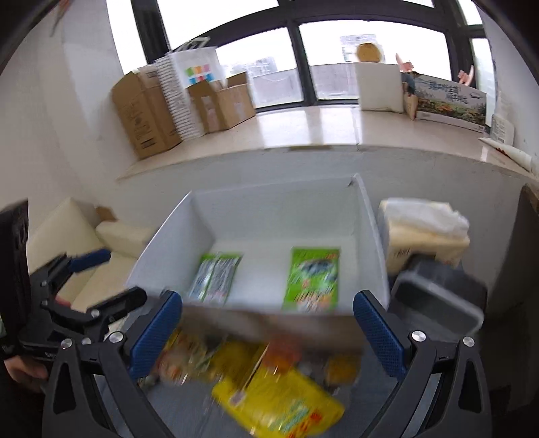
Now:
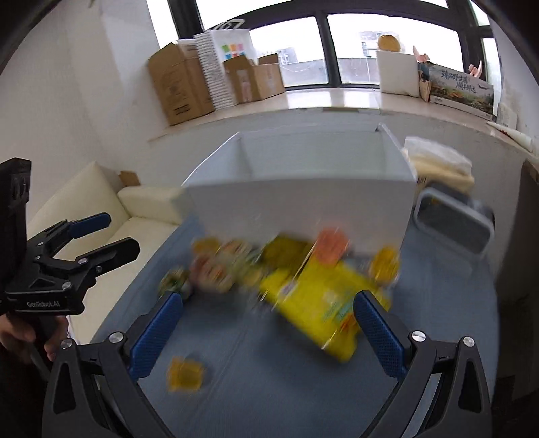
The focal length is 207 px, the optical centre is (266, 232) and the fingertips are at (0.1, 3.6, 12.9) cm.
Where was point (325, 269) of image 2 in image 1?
[276, 379]
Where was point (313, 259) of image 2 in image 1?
[262, 370]
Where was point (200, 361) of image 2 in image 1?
out of view
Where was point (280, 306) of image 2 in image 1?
[230, 413]
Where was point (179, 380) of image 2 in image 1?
out of view
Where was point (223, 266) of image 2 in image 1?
[178, 365]
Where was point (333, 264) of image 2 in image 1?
[284, 373]
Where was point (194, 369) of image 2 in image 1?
out of view
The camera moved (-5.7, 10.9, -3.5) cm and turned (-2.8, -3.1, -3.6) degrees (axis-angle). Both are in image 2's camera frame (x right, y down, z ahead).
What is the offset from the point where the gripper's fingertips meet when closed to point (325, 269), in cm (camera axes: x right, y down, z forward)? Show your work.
In image 1: (276, 379)
Lens distortion: too large to triangulate
Depth: about 22.7 cm
Right of the camera: about 6.8 cm
Down from the camera: about 4.2 cm
From the fingertips = (right, down, depth) - fingertips = (6.8, 4.2, 22.7) - (0.1, 3.6, 12.9) = (6.7, 0.6, 9.8) cm
Is that point where the fingertips would close? no
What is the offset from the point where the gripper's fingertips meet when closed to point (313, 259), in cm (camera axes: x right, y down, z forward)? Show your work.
In image 1: (262, 370)
Lens distortion: too large to triangulate
Depth: about 23.9 cm
Right of the camera: about 5.7 cm
Down from the camera: about 3.2 cm
From the fingertips = (right, down, depth) - fingertips = (5.7, 3.2, 23.9) - (0.1, 3.6, 12.9) = (5.6, -0.4, 11.0) cm
Is that point where the fingertips would close? no
